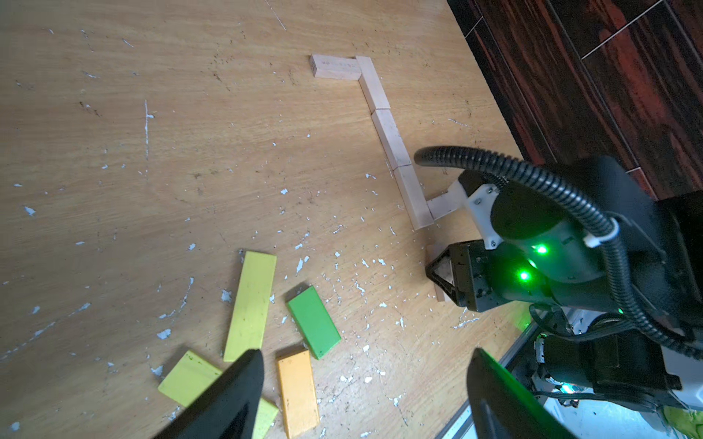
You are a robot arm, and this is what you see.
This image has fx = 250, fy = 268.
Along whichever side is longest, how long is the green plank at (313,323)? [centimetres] 6.2
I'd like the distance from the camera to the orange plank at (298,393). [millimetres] 222
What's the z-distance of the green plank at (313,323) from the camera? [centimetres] 24.2
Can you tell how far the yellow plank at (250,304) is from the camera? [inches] 8.8
